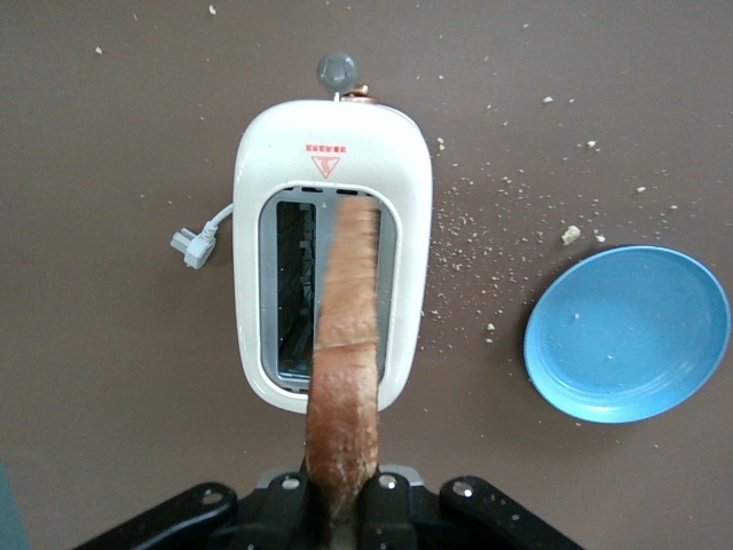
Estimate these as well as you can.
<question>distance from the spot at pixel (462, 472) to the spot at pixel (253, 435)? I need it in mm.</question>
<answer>257 mm.</answer>
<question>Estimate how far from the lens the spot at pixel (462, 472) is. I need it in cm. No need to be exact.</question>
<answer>54 cm.</answer>
